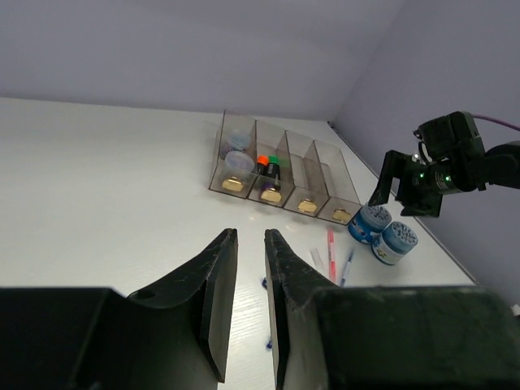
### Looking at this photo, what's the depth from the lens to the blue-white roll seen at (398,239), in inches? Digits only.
24.6

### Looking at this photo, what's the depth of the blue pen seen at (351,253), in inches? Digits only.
25.2

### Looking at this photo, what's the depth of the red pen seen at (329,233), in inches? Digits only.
26.1

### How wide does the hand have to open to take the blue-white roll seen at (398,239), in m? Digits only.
0.061

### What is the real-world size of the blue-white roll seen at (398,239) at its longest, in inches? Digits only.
3.5

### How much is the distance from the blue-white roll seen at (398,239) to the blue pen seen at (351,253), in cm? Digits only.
9.6

